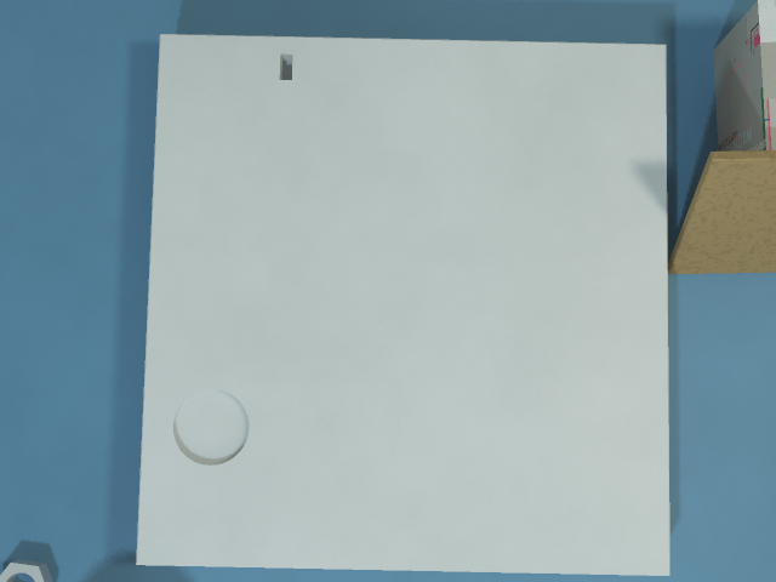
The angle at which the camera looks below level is 83°.
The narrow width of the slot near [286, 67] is 0.005 m.
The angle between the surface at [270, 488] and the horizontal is 0°.
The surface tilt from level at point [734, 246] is 65°.
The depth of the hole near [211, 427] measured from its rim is 0.003 m.
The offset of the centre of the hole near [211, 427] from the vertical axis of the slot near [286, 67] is 0.145 m.
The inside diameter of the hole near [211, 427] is 0.029 m.
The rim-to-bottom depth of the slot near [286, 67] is 0.009 m.
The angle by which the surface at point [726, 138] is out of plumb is 0°.
